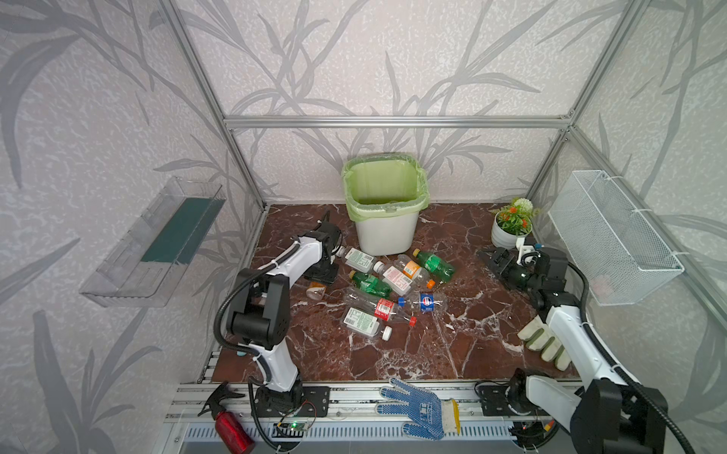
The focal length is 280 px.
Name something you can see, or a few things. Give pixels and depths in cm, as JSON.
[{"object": "white trash bin", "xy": [385, 235], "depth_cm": 101.1}, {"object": "green bottle", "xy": [370, 284], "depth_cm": 94.1}, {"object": "green plastic bin liner", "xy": [375, 185], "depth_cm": 104.4}, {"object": "white wire mesh basket", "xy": [617, 263], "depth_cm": 78.9}, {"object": "red spray bottle", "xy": [230, 431], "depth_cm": 67.9}, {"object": "potted plant white pot", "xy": [514, 220], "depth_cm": 95.2}]
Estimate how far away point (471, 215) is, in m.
1.204
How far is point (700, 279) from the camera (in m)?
0.577
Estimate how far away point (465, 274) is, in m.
1.016
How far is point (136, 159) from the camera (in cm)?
65.1
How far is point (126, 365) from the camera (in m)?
0.623
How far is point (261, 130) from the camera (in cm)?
101.2
